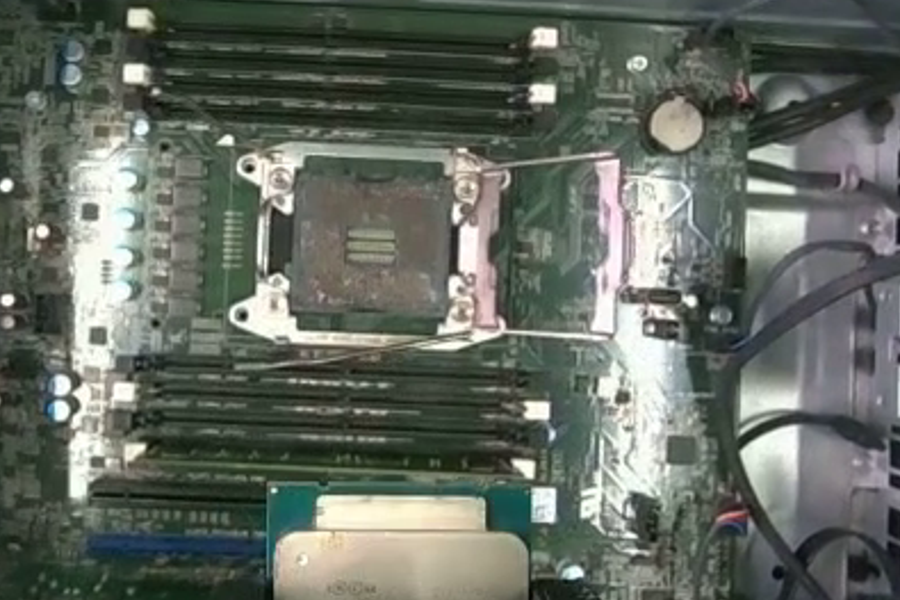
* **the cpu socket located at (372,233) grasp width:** 0.09 meters
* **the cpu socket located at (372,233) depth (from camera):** 0.34 meters
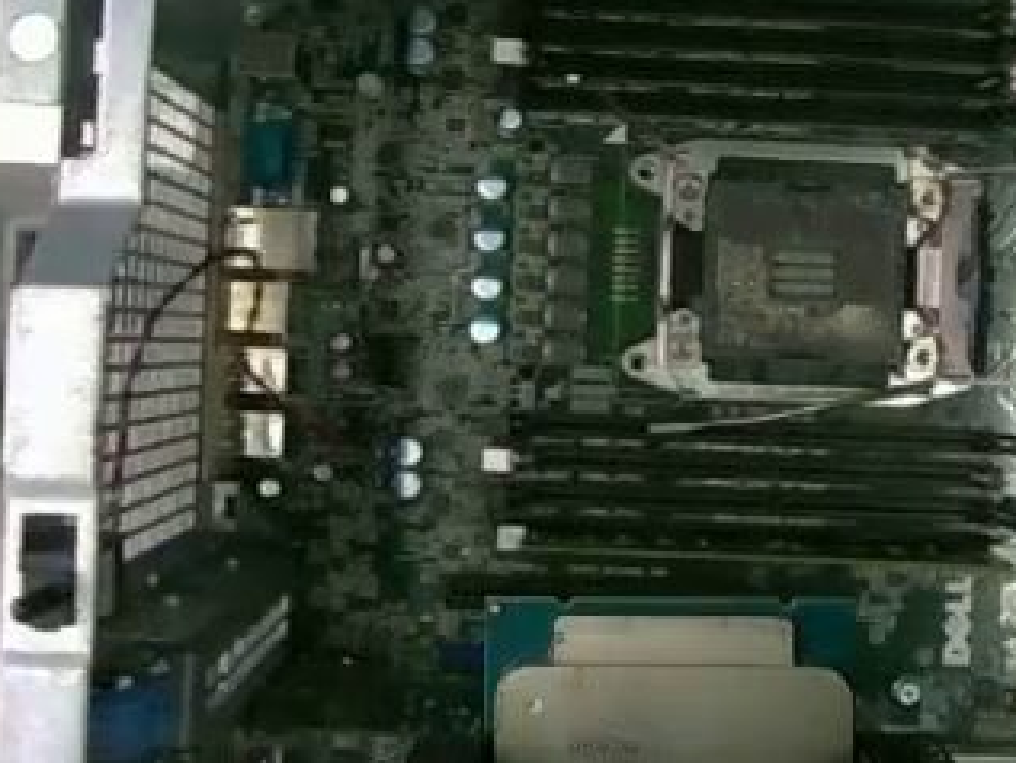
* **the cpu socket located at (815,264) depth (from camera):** 0.37 meters
